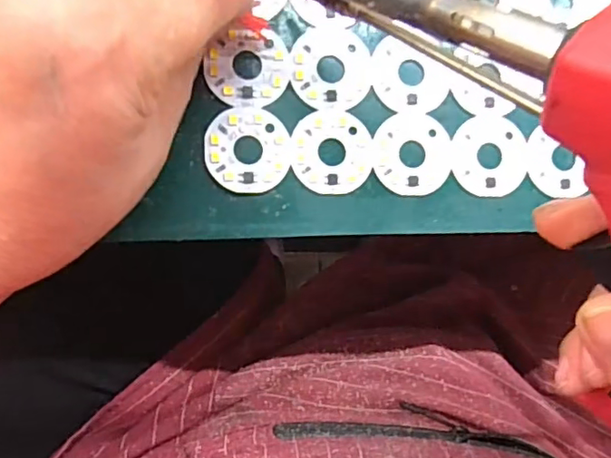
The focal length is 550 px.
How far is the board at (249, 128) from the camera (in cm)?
19.9
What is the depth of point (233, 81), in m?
0.20
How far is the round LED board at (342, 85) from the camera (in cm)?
20.3
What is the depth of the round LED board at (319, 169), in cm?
20.3
